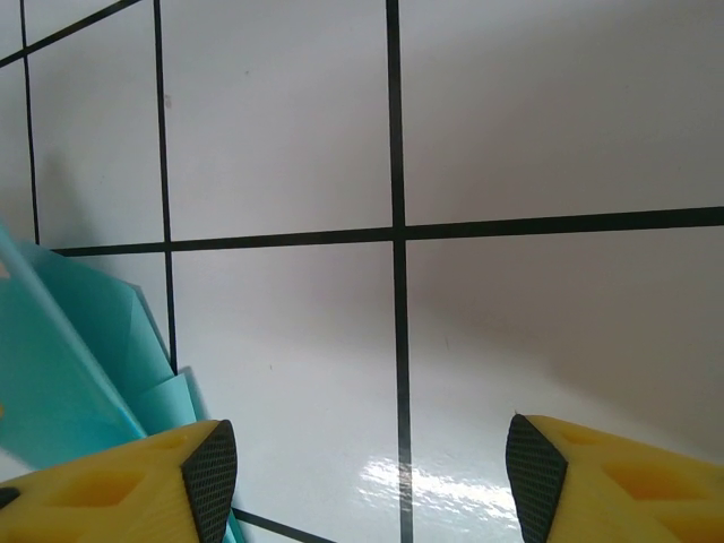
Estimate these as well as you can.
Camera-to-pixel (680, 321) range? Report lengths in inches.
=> 3.8
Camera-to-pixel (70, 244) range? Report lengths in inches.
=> 8.2
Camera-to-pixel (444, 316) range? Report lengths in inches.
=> 4.8
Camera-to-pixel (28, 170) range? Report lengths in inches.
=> 8.8
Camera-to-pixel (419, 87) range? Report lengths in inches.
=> 4.8
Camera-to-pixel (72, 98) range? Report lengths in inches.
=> 7.9
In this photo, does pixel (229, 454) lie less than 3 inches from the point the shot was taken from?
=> No.
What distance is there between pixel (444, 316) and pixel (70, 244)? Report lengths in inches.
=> 7.2
